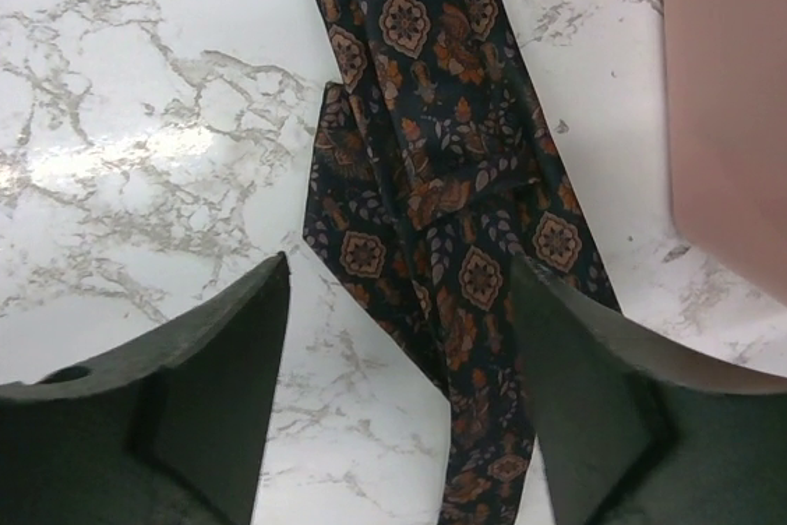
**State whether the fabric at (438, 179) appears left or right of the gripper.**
Right.

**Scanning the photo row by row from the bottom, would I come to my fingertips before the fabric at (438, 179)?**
Yes.

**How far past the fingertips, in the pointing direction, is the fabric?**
Around 40 millimeters.

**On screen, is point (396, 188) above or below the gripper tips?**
Above.

